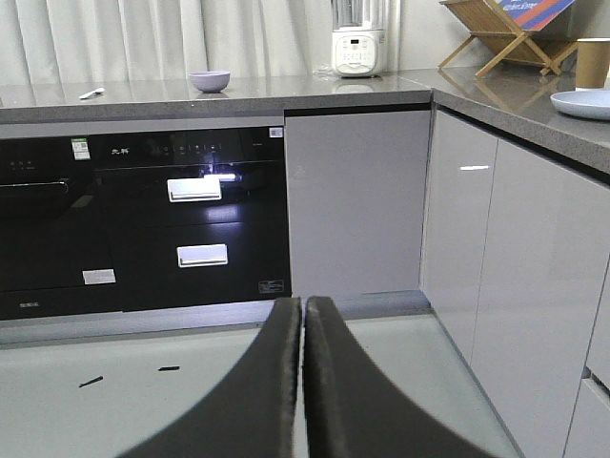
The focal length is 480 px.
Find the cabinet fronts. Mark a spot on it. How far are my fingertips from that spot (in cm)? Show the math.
Where the fingertips would meet: at (304, 334), depth: about 12.0 cm
Cabinet fronts: at (353, 200), depth: about 156.7 cm
Forward = object depth - fingertip depth = 156.7 - 12.0 = 144.7 cm
Right of the fingertips: about 16.1 cm
Down from the fingertips: about -7.9 cm
Distance = sqrt(forward^2 + right^2 + down^2) = sqrt(144.7^2 + 16.1^2 + (-7.9)^2) = 145.8 cm
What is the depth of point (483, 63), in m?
2.020
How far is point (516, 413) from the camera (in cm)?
106.2
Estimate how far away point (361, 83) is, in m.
1.650
